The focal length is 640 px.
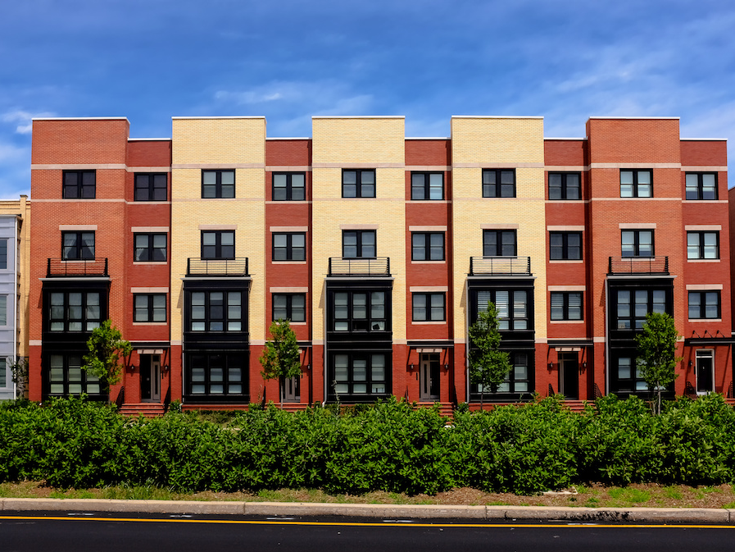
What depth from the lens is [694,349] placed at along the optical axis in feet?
119

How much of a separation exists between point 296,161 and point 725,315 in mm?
25728

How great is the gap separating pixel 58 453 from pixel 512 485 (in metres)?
9.67

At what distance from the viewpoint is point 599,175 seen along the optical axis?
36003 mm

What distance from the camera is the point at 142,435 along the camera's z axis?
1407 cm

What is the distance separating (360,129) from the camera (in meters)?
35.9

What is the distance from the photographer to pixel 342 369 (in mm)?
35173

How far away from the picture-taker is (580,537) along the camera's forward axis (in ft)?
37.6

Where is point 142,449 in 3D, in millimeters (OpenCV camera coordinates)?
(-4891, 3770, 13895)

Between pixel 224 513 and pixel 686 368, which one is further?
pixel 686 368

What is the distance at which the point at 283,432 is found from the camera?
14.3 meters

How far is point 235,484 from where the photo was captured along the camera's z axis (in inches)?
535

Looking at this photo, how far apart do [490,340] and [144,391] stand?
1929 cm

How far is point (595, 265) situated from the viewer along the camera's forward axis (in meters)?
35.8

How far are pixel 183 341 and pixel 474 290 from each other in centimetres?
1596

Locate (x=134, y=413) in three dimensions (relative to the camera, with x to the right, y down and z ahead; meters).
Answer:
(-12.09, 7.15, 33.26)

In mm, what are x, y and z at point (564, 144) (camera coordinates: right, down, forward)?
(11145, -7433, 36575)

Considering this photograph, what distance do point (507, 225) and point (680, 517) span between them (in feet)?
80.6

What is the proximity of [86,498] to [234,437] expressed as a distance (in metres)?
3.22

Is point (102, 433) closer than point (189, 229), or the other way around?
point (102, 433)

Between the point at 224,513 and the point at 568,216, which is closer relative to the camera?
the point at 224,513

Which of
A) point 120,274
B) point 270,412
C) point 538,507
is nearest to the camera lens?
point 538,507

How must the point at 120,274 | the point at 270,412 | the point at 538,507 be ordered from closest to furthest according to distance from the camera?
the point at 538,507 < the point at 270,412 < the point at 120,274
